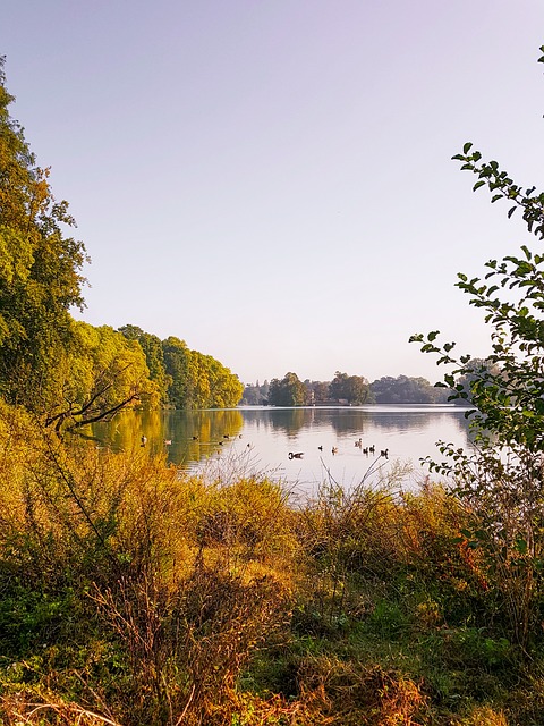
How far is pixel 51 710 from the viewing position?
2.93 meters

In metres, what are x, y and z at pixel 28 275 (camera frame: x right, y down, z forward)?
(-7.17, -2.59, 14.41)

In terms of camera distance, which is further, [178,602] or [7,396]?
[7,396]

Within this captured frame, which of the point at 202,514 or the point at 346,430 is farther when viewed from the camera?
the point at 346,430

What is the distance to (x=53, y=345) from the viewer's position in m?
15.0

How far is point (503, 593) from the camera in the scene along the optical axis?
4148 mm

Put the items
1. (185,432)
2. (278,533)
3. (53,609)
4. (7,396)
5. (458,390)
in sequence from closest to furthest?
(458,390), (53,609), (278,533), (7,396), (185,432)

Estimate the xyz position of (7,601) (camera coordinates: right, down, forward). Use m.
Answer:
(-2.23, 2.01, 4.12)

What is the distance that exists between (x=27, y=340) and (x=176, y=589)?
12385mm

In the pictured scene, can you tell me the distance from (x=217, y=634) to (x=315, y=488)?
9.94 metres

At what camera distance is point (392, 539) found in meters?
6.16

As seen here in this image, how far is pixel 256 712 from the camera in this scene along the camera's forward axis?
9.64 ft

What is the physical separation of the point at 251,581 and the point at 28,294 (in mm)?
12243

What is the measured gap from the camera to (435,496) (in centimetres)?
696

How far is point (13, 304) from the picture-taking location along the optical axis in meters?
14.1

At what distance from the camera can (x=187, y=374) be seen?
261ft

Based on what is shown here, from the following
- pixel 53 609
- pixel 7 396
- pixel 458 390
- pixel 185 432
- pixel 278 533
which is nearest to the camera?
pixel 458 390

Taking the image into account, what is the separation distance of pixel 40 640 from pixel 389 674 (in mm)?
2666

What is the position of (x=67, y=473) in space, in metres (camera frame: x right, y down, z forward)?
(-2.08, 1.12, 4.96)

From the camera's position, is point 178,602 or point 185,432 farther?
point 185,432

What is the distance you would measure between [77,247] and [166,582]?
1449 cm

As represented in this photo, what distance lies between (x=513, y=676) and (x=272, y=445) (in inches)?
1090

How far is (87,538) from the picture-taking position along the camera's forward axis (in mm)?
4648
